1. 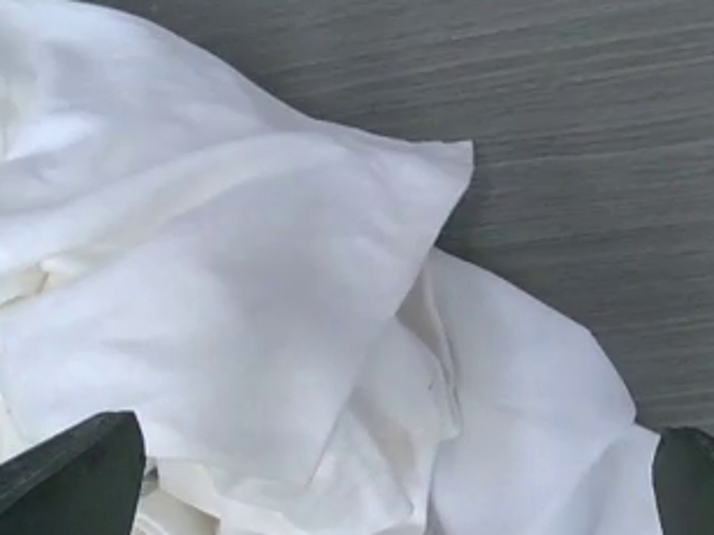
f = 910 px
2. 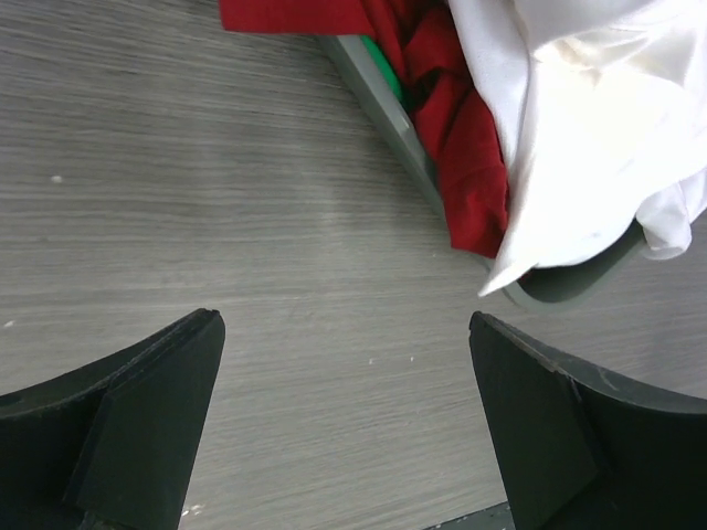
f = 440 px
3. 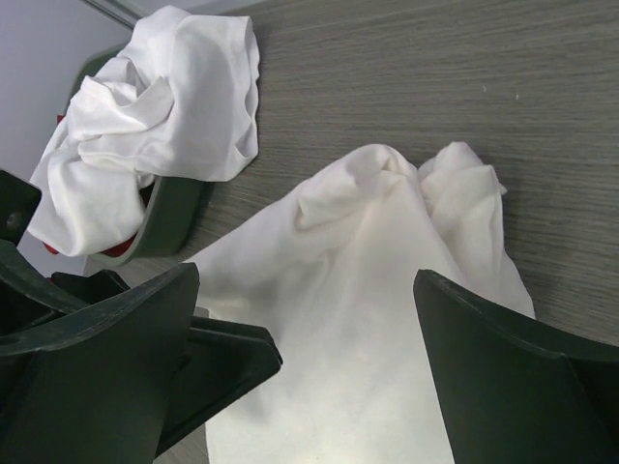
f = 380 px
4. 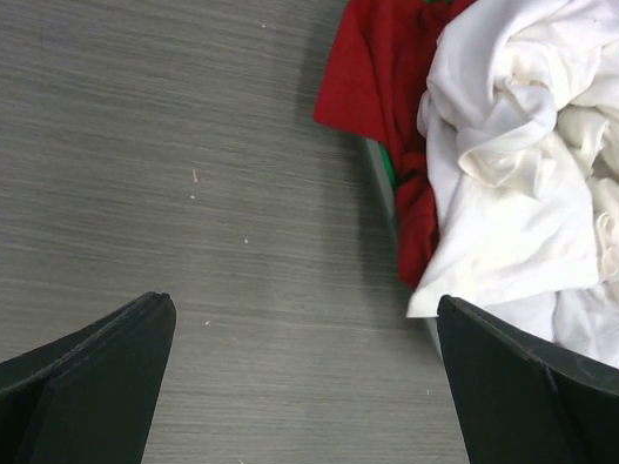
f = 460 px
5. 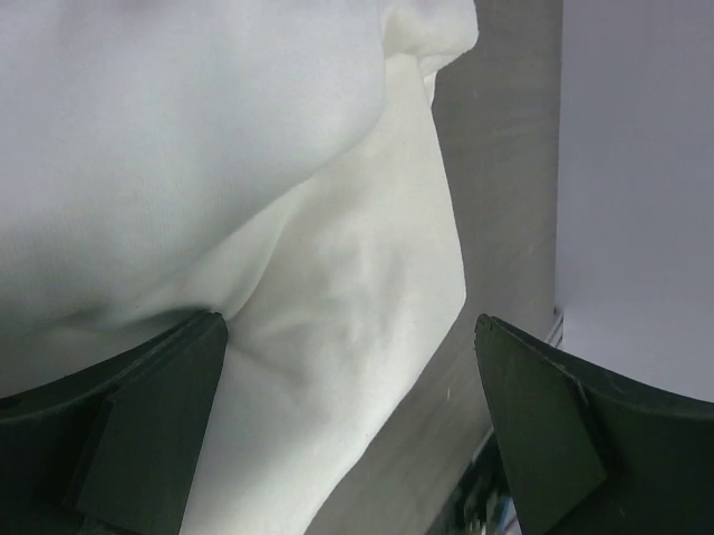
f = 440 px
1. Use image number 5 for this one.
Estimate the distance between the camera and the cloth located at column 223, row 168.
12.9 cm
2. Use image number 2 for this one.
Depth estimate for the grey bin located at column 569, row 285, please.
28.2 cm
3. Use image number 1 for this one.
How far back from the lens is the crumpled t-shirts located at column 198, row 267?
23.9 cm
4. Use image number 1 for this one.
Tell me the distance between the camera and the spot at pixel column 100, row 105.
27.8 cm
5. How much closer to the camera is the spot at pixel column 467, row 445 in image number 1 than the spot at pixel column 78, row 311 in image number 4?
7.5 cm
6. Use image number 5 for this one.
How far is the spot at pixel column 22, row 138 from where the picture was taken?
10.0 cm
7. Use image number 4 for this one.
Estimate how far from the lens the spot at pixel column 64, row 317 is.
34.5 cm
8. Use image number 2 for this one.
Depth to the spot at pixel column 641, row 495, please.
6.5 cm
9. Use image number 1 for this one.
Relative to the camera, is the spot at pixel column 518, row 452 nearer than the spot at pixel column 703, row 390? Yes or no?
yes
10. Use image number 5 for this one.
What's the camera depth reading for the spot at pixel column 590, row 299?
64.6 cm
